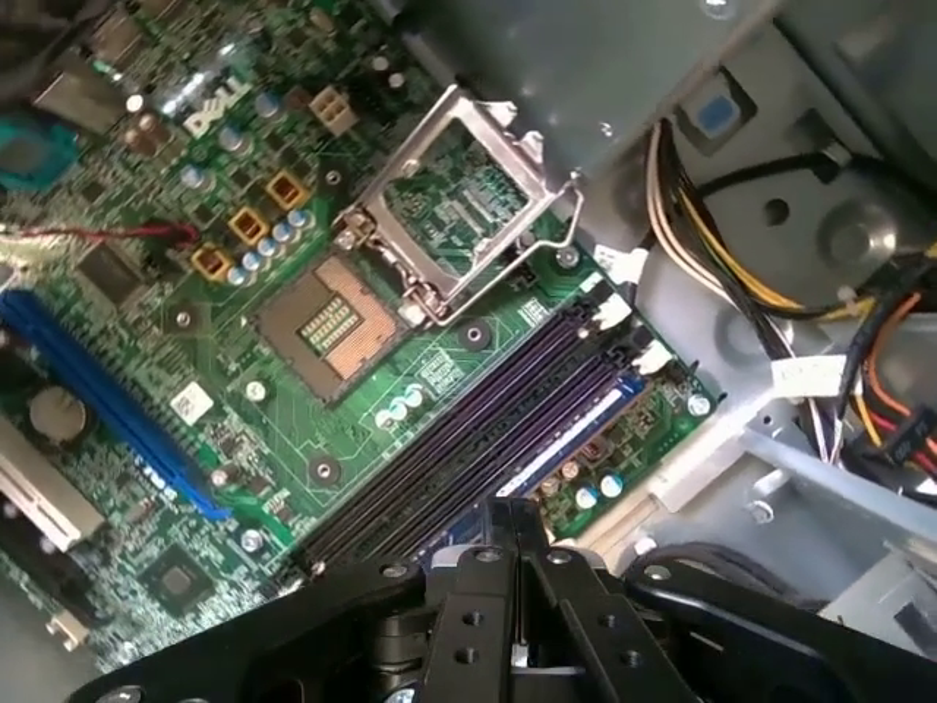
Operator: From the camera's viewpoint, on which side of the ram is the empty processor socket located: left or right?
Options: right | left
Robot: left
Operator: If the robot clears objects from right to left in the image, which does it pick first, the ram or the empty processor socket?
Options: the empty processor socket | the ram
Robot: the ram
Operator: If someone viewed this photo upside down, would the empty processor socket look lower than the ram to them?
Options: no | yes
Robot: yes
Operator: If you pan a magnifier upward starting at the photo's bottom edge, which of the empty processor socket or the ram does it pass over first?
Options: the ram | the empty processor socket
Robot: the ram
